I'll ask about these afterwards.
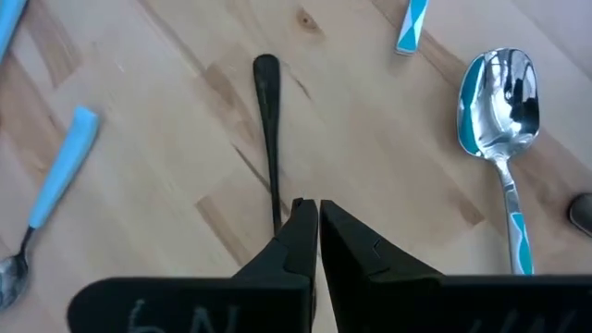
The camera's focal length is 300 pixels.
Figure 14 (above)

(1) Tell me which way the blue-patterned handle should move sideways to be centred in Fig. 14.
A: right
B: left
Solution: A
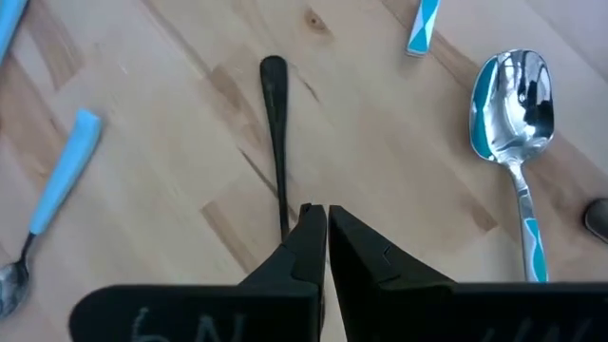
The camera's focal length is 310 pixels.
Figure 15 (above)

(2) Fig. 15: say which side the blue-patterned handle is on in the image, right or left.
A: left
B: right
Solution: A
